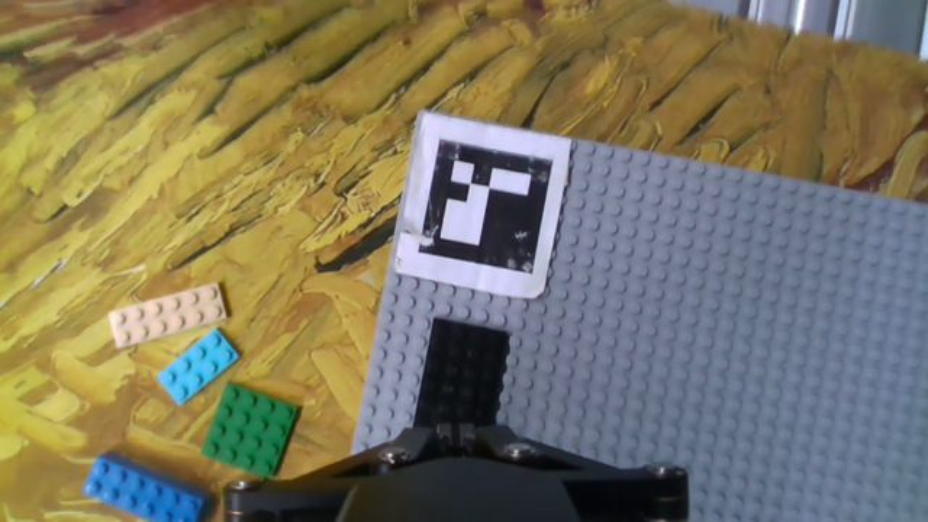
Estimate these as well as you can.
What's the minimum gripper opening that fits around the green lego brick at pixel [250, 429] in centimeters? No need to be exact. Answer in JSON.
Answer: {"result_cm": 3}
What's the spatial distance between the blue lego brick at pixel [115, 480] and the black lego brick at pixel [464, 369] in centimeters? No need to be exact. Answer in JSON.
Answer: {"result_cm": 15}
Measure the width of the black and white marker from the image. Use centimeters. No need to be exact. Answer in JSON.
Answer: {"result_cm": 7}
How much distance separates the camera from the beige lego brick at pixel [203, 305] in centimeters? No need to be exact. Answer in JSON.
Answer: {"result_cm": 28}
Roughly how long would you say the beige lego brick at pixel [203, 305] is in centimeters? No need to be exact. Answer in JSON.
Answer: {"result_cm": 5}
